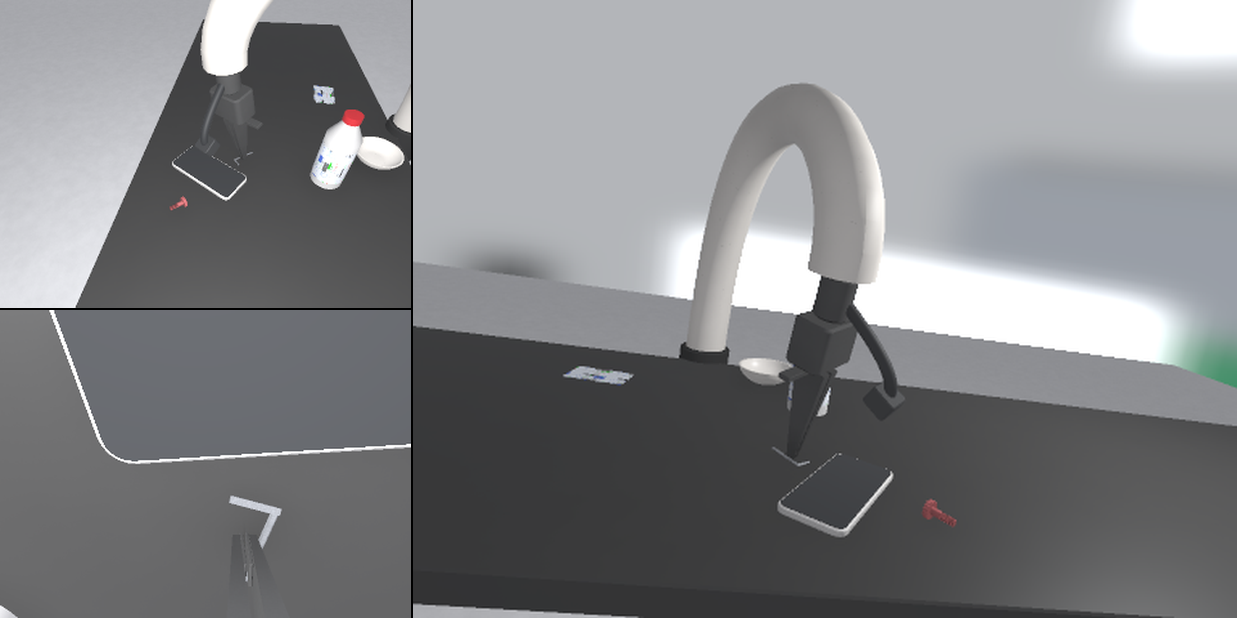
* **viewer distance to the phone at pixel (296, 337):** 8.0 centimeters
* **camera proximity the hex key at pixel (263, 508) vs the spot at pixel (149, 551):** The hex key at pixel (263, 508)
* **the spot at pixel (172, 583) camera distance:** 15.1 centimeters
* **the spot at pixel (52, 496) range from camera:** 13.2 centimeters
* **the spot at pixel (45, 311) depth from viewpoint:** 9.4 centimeters
